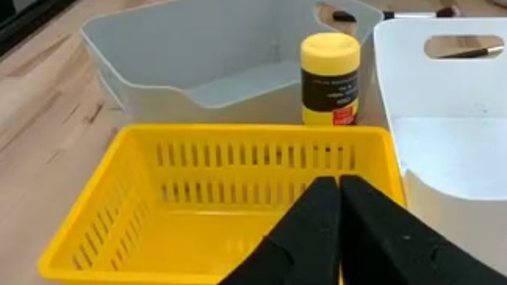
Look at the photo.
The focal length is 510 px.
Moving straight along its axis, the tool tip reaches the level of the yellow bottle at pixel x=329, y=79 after 0.176m.
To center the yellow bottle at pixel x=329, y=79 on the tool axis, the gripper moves 0.007m to the right and 0.023m down.
